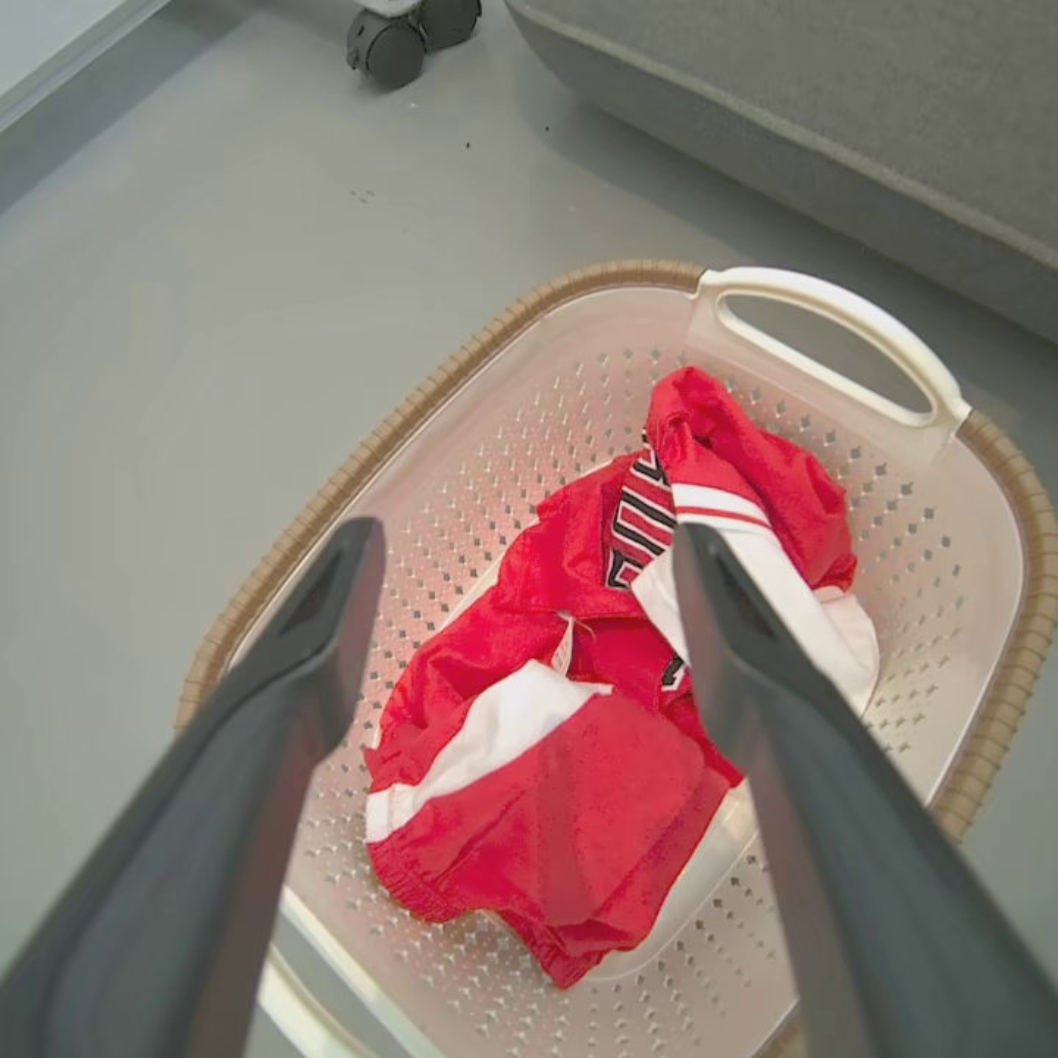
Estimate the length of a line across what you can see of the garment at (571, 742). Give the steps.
Physical span ≈ 25.5 cm
Edges: (413, 912), (824, 473)
Apparent span = √((824 - 413)² + (912 - 473)²) = 601 px
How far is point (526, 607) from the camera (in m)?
0.372
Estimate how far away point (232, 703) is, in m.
0.074
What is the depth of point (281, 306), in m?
0.522
